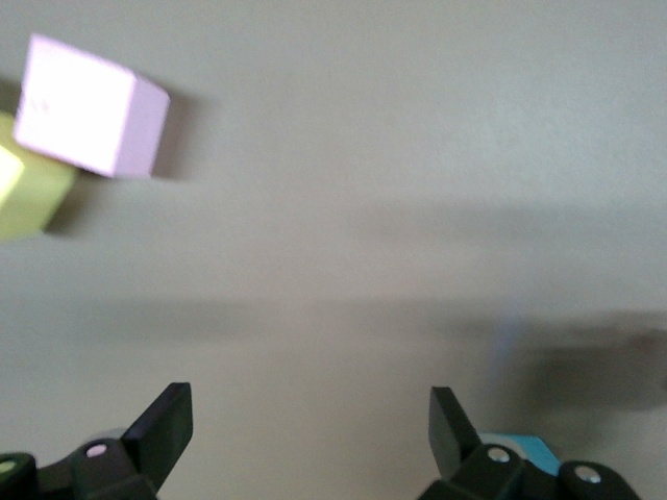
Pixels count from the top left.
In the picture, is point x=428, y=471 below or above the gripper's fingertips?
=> Below.
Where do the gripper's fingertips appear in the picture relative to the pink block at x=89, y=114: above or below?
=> Below.
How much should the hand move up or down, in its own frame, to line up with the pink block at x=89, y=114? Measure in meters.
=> Up 0.14 meters.
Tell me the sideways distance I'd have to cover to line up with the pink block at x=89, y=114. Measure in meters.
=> Left 0.14 meters.
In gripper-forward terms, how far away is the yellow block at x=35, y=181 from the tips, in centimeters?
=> 12 centimeters.
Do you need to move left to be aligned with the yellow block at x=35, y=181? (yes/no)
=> Yes.
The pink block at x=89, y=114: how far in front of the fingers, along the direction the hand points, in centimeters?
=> 9 centimeters.
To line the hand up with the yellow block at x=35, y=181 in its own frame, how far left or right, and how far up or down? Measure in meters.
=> Left 0.19 meters / up 0.10 meters.
